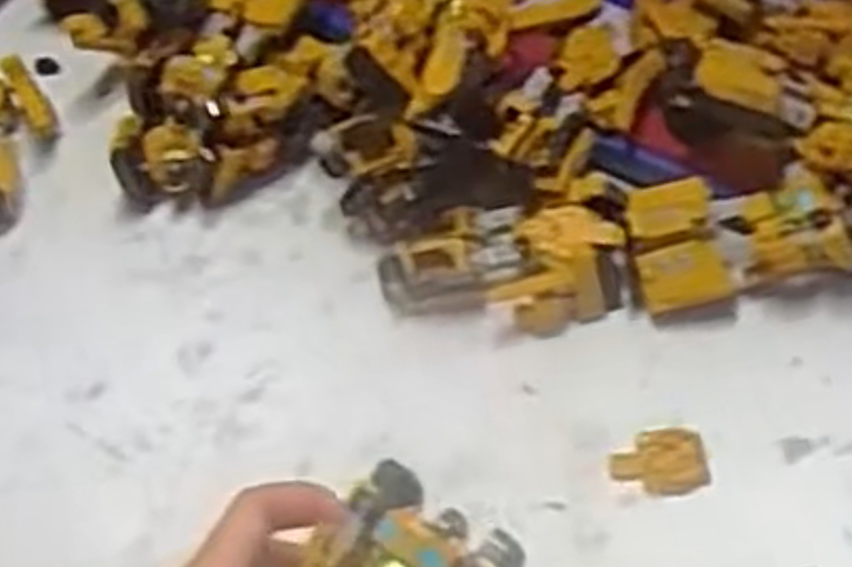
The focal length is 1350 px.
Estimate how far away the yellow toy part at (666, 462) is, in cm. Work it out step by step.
Edges: (607, 462), (709, 462)
Real size ≈ 4.0 cm
Apparent size = 709 - 607 = 102 px
Depth = focal length · real size / apparent size = 1350 · 4.0 / 102 = 52.9 cm
